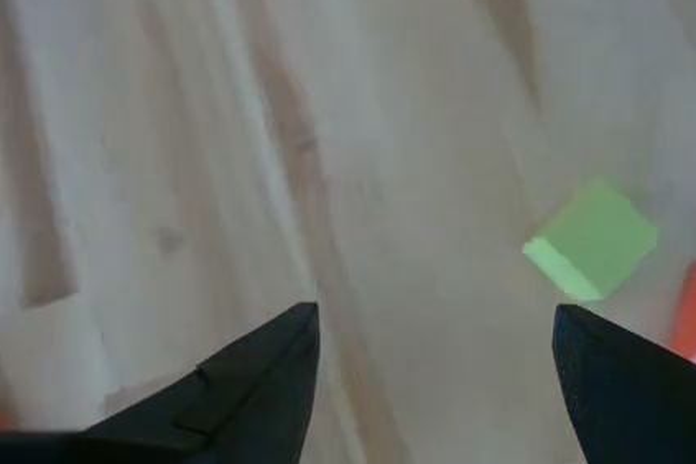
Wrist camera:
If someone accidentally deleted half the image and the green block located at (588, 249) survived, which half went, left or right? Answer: left
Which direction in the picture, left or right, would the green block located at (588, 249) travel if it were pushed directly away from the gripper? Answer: right
